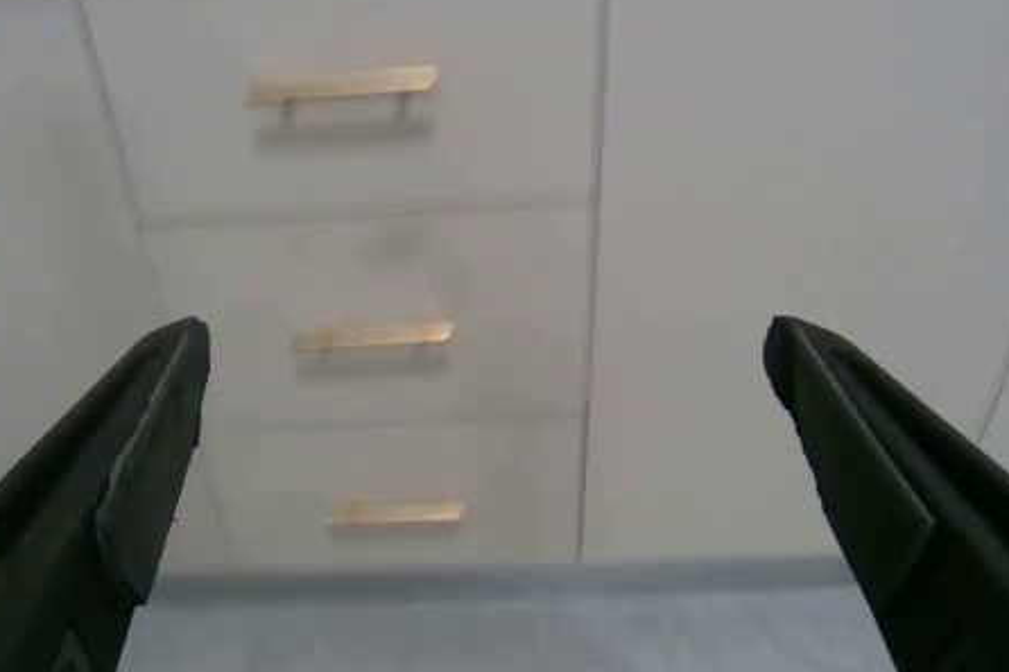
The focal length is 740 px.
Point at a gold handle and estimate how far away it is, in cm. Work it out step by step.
Position in the image: (399, 82)
Edge pixels: (249, 93), (436, 79)
Size in the image = sqrt((436 - 249)**2 + (93 - 79)**2) = 188 px
True size ~ 16.2 cm
Depth = focal length * true size / size in the image = 740 * 16.2 / 188 = 63.8 cm
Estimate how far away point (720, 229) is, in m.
0.72
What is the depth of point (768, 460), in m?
0.88
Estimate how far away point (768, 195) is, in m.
0.70
